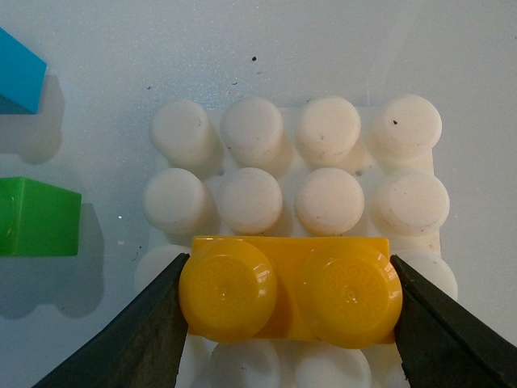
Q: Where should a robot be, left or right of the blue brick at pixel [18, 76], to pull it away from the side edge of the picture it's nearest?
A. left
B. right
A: B
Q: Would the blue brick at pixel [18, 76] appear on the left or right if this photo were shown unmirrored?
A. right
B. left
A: B
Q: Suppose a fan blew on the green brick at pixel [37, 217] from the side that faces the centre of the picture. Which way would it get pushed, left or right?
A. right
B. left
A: B
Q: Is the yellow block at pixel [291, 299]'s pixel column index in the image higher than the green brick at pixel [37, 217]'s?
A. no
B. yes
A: B
